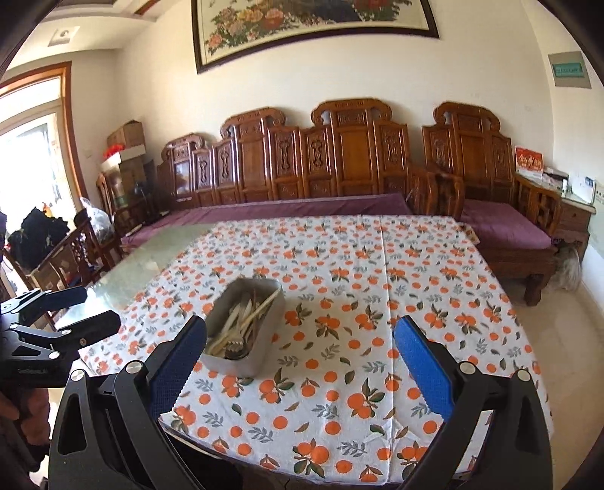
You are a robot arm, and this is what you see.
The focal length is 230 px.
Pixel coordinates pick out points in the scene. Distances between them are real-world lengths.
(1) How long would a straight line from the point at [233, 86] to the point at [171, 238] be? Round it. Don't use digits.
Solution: one hundred twenty-six centimetres
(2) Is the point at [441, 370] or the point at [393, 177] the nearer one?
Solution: the point at [441, 370]
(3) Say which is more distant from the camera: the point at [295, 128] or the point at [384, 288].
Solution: the point at [295, 128]
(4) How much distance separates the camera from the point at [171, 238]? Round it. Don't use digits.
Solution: ninety-five centimetres
